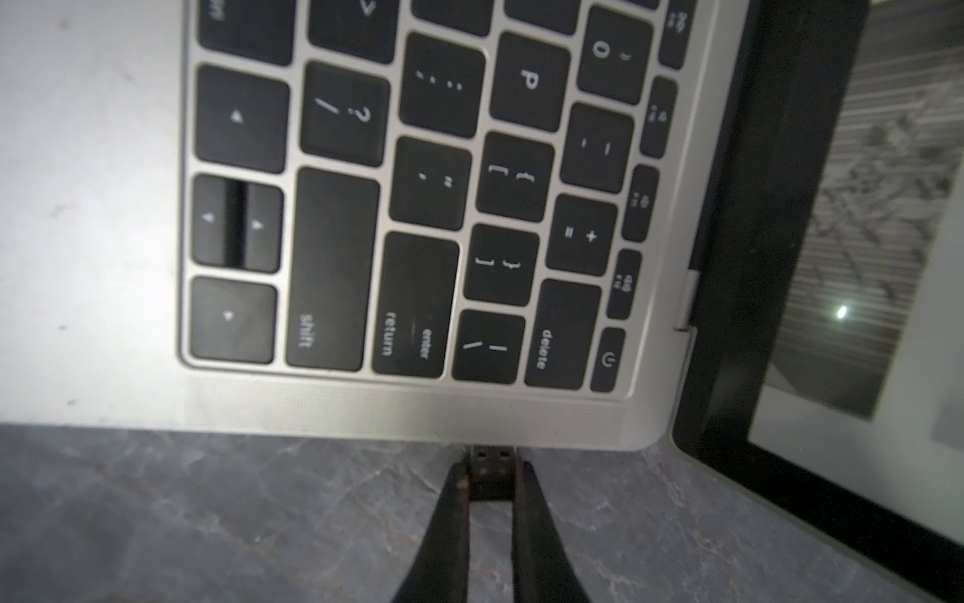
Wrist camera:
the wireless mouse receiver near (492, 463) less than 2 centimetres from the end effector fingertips Yep.
